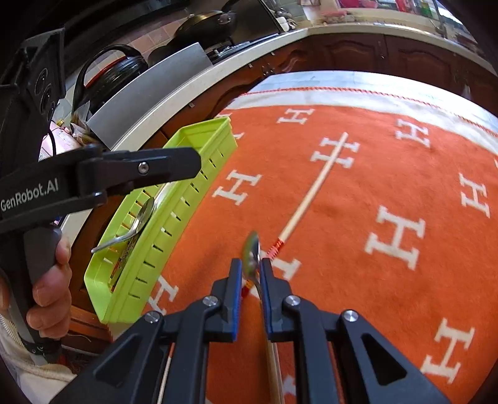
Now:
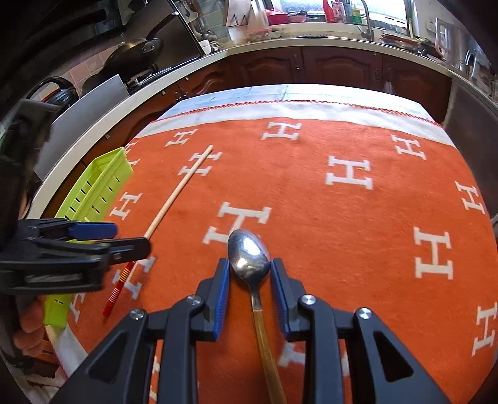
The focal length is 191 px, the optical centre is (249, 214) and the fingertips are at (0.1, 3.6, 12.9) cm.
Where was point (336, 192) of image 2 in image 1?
[468, 214]
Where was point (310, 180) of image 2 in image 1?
[450, 197]
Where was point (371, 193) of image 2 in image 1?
[488, 220]
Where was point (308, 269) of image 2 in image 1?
[452, 289]
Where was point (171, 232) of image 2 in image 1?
[319, 231]
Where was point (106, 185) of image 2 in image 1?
[208, 160]
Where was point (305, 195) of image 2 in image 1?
[449, 212]
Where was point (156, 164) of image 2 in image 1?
[271, 142]
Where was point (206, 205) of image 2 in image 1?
[360, 205]
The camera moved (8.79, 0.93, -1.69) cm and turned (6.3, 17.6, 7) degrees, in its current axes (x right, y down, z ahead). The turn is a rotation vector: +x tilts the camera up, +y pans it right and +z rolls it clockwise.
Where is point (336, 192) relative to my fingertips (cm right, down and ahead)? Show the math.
Same point in image 1: (468, 214)
Lens distortion: too large to triangulate
Estimated depth ≈ 15.5 cm
Right of the camera ≈ 7.7 cm
Down from the camera ≈ -1.9 cm
Offset = (right, down, depth) − fingertips = (7.7, -1.9, 15.5) − (0.1, 3.6, 12.9) = (7.6, -5.5, 2.6) cm
Would the fingertips close on that exact spot? no
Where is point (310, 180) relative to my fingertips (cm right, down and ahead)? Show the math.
Same point in image 1: (450, 197)
Lens distortion: too large to triangulate
Estimated depth ≈ 17.0 cm
Right of the camera ≈ 5.7 cm
Down from the camera ≈ -3.1 cm
Offset = (right, down, depth) − fingertips = (5.7, -3.1, 17.0) − (0.1, 3.6, 12.9) = (5.6, -6.7, 4.1) cm
Would the fingertips close on that exact spot? no
